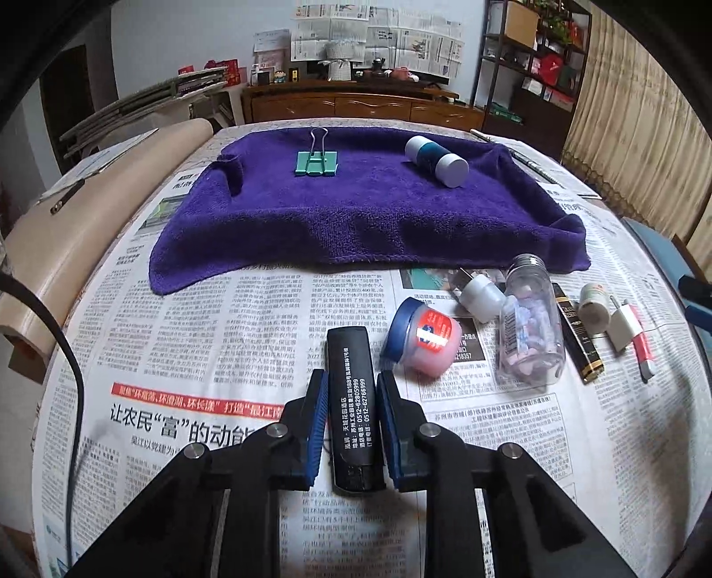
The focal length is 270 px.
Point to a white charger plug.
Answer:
(623, 327)

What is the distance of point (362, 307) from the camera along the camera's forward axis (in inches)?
6.23

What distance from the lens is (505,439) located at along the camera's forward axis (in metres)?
0.111

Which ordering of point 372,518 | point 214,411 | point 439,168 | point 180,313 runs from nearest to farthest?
point 372,518 < point 214,411 < point 180,313 < point 439,168

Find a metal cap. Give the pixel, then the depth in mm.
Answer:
(527, 261), 151 mm

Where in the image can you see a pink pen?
[645,351]

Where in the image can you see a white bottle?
(594, 305)

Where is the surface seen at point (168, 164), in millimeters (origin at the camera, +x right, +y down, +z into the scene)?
(-267, -212, 292)

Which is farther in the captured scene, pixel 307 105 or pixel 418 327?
pixel 307 105

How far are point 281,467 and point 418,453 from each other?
0.125 ft

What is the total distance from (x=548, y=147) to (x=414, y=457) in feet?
9.934

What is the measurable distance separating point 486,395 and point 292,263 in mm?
145

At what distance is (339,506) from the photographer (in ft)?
0.308

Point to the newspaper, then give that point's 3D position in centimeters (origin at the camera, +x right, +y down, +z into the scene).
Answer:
(223,320), at (-7.5, 0.7, 14.8)

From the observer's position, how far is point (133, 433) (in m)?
0.101

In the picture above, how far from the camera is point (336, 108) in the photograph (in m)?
1.589

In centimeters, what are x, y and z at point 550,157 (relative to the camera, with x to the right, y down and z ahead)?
(197.7, -151.3, 186.0)

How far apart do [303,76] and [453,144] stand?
1951 millimetres

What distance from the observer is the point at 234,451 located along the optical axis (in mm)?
68

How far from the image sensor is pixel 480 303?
14.5 cm

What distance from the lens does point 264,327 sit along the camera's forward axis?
0.148m

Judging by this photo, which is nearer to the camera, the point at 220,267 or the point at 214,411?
the point at 214,411

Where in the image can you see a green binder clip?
(317, 162)
